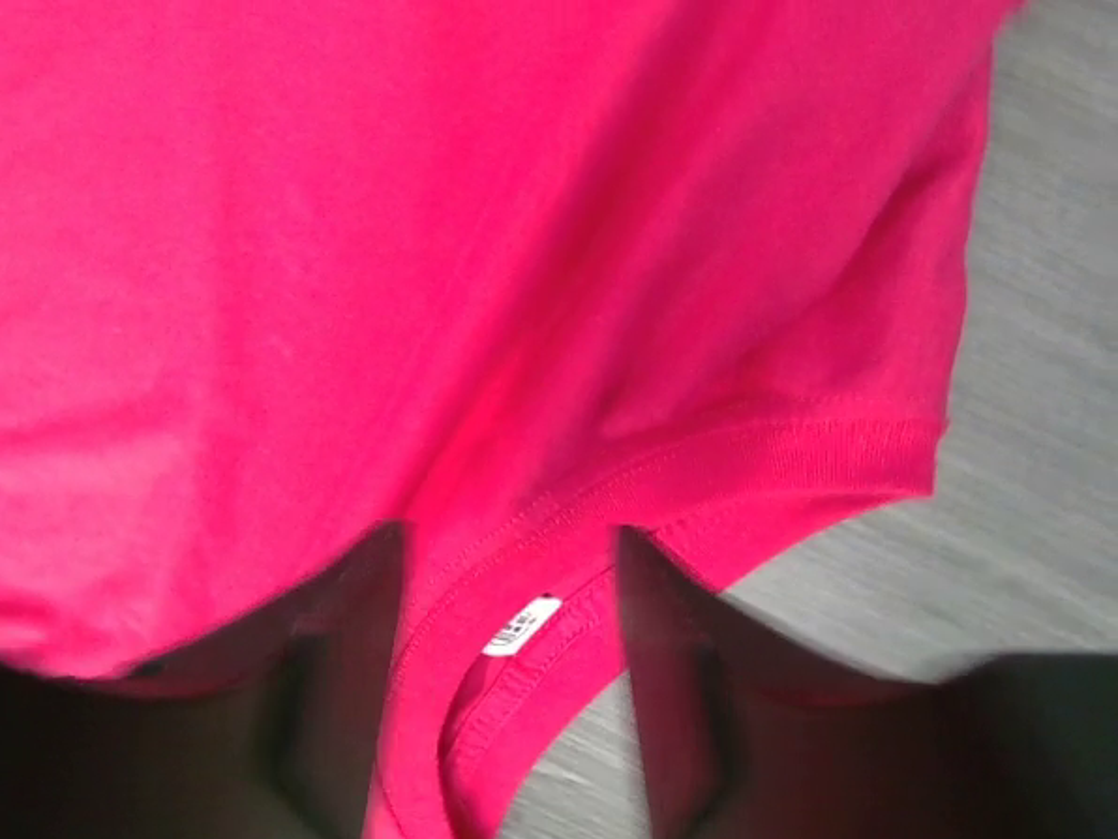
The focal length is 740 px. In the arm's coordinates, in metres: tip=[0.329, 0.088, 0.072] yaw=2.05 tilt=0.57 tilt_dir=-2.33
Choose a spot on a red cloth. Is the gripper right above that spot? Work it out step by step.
Red cloth: pixel (514, 280)
Spot straight below the gripper: (540, 470)
Offset right in the image ≈ -0.008 m
Offset up in the image ≈ 0.046 m
Image right, in the arm's axes = (cos(yaw), sin(yaw)) = (cos(2.05), sin(2.05)) = (-0.461, 0.887)
Image up, in the arm's axes = (-sin(yaw), cos(yaw)) = (-0.887, -0.461)
Move = offset right × image right + offset up × image up = -0.008 × (-0.461, 0.887) + 0.046 × (-0.887, -0.461) = (-0.037, -0.028) m
New position = tip + move = (0.329, 0.088) + (-0.037, -0.028) = (0.292, 0.060) m
Length of the move = √((-0.037)² + (-0.028)²) = 0.046 m
Lined up (within 0.02 m)? 0.046 ≥ 0.02, so no
